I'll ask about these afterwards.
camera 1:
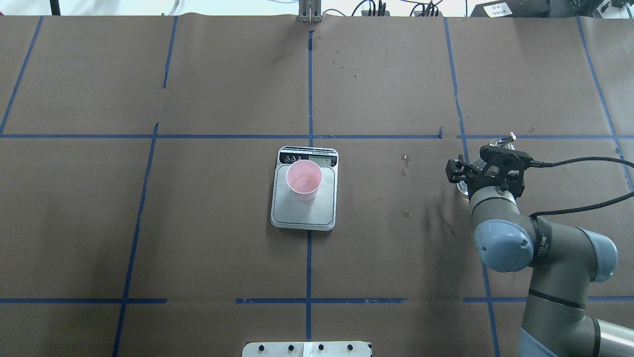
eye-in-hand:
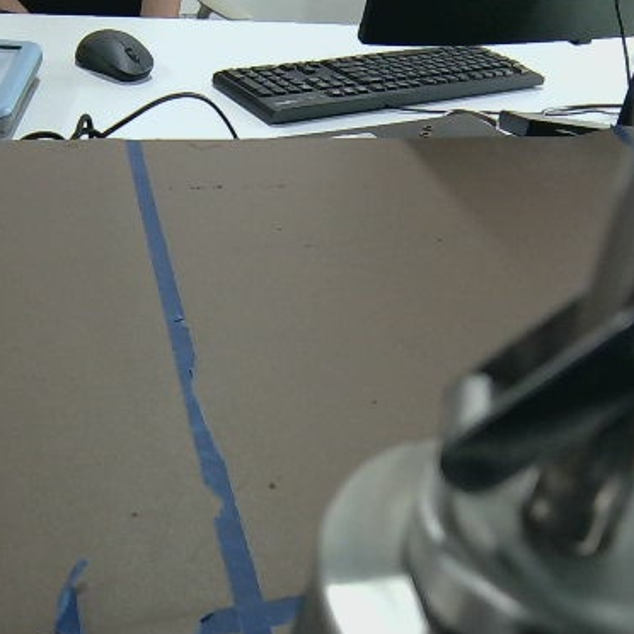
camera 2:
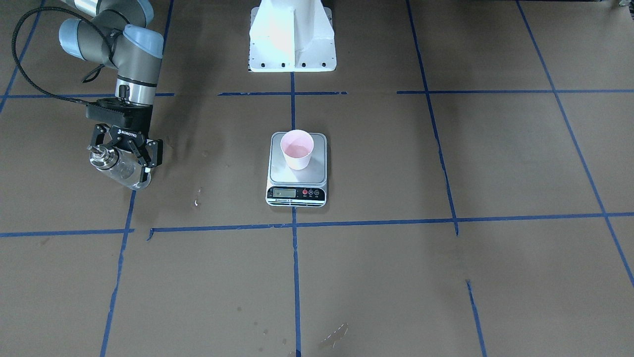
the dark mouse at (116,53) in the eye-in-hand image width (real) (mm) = 94
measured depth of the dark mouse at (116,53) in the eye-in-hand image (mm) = 945
